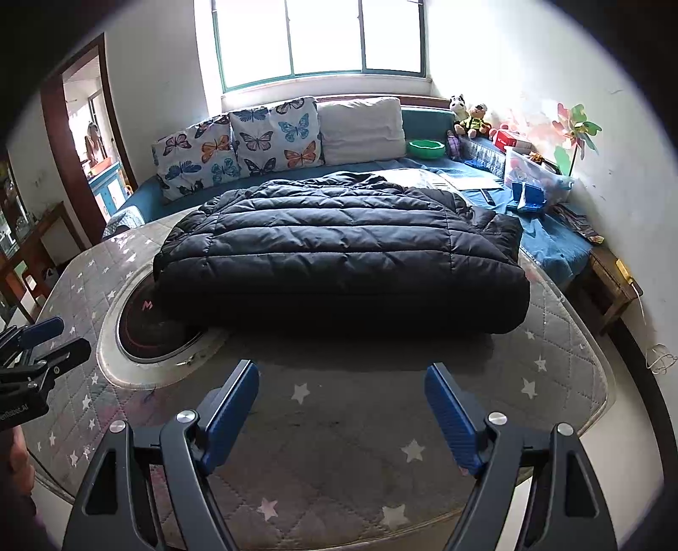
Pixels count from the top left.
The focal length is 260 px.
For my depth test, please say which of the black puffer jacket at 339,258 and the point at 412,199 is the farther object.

point at 412,199

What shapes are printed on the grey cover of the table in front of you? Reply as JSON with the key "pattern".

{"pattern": "white stars"}

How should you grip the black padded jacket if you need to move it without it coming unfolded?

Close your jaws gently around several layers of it at once, then lift slowly and keep it level so the folds stay together.

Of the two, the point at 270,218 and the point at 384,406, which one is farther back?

point at 270,218

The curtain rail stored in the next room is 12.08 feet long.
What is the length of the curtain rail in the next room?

The curtain rail is 12.08 feet long.

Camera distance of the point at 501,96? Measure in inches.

52.2

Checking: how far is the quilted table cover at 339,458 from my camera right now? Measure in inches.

8.4

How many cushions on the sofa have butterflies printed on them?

There are two cushions with butterflies on them.

